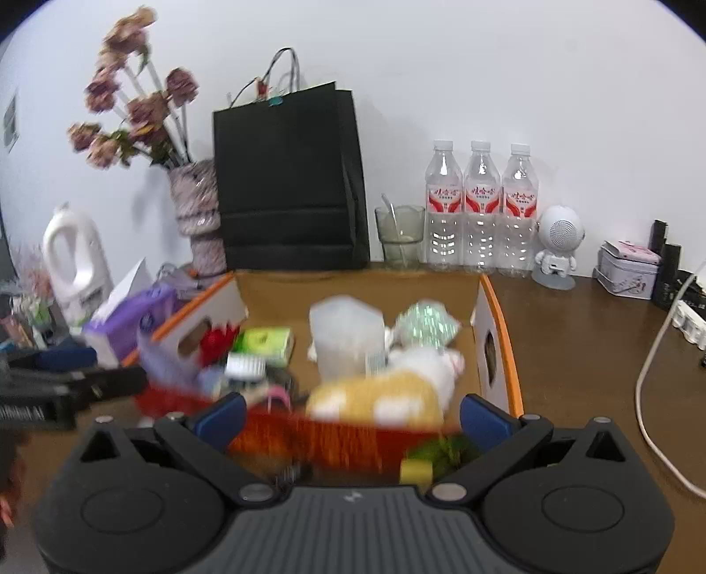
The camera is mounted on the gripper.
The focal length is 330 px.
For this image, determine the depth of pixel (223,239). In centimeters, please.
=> 56.8cm.
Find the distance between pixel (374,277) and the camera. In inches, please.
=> 15.3in.
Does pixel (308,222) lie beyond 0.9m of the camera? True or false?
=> False.
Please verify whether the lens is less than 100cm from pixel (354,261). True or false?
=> True.
